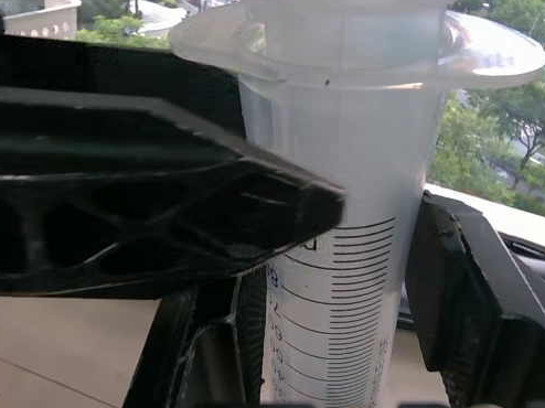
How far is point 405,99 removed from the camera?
0.062m

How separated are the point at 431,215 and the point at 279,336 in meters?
0.044

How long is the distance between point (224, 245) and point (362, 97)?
1.11 inches

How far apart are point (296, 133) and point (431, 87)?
0.069 ft

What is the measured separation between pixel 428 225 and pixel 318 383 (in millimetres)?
46

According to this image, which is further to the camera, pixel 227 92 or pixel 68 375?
pixel 68 375

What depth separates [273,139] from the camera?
0.069 m

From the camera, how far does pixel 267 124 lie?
2.69 inches

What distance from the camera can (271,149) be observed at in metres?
0.070

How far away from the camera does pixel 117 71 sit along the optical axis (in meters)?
0.095

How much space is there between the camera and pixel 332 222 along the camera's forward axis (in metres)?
0.061

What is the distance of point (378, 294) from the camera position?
85 millimetres

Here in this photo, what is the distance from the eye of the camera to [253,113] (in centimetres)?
7.0

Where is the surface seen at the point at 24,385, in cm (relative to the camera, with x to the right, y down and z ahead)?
(-13.4, 9.8, 24.4)

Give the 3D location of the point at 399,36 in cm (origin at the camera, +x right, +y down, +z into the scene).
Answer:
(1.8, -2.3, 5.9)

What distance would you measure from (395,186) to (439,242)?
0.47 inches

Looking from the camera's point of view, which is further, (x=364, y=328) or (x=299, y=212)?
(x=364, y=328)

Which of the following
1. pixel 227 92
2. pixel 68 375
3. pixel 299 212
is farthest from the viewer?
pixel 68 375

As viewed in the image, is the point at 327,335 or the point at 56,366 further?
the point at 56,366

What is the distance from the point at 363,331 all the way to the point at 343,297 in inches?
0.50

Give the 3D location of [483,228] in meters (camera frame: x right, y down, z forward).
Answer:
(0.036, 0.004, 0.072)

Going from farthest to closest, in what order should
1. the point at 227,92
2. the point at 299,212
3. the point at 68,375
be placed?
the point at 68,375 > the point at 227,92 > the point at 299,212

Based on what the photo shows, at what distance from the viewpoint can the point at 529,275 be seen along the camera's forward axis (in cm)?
6.3
